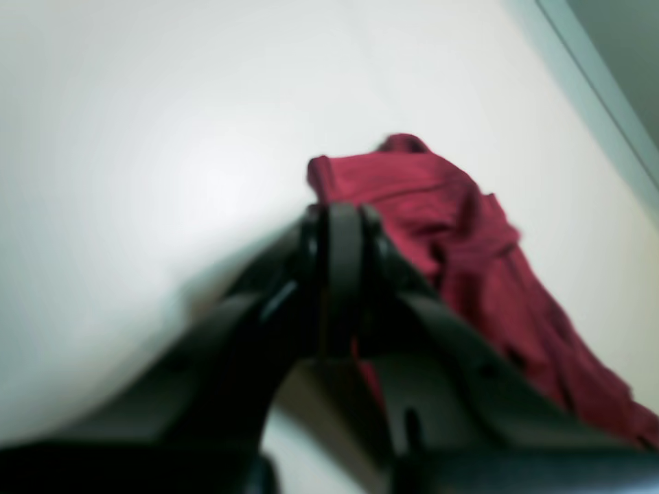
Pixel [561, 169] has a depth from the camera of 354 mm.
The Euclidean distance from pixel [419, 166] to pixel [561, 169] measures 212 mm.
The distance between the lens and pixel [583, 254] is 344 mm.
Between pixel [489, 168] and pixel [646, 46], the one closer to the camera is pixel [489, 168].
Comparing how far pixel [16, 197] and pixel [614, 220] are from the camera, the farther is pixel [614, 220].
